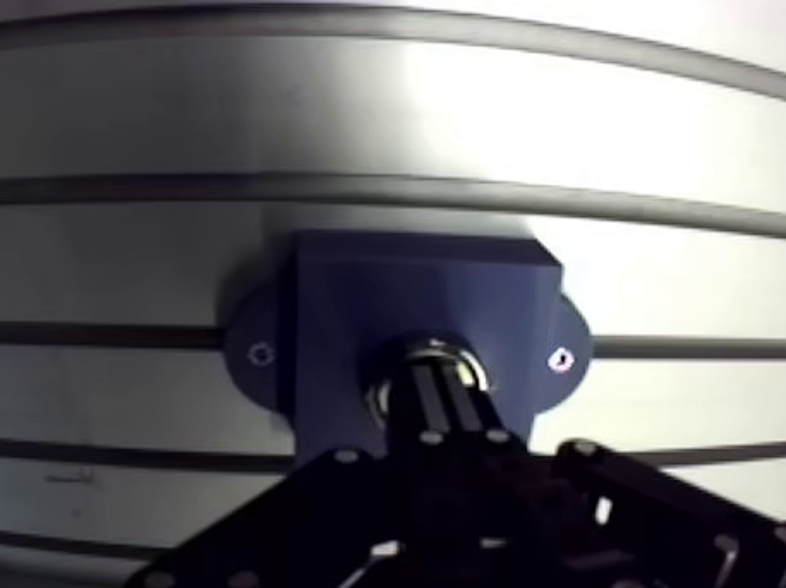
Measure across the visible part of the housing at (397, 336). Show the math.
Actual size ≈ 11.5 cm
Edges: (225, 355), (582, 317)
Size in pixels = √((582 - 225)² + (355 - 317)²) = 359 px
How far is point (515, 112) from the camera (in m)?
0.179
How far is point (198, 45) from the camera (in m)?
0.171
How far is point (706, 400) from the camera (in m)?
0.224
